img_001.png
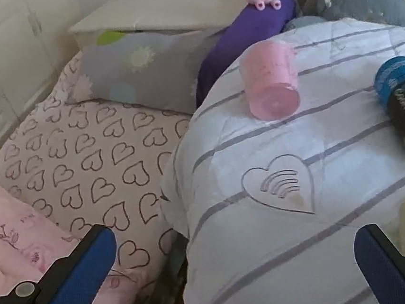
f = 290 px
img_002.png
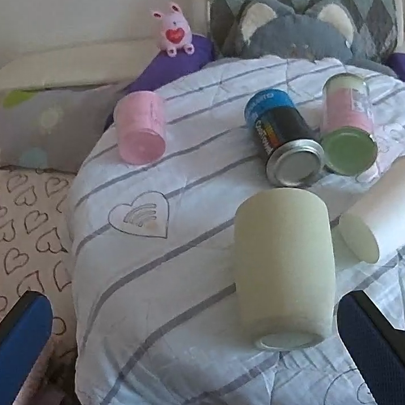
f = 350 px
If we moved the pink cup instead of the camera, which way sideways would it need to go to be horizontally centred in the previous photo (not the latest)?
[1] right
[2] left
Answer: [2]
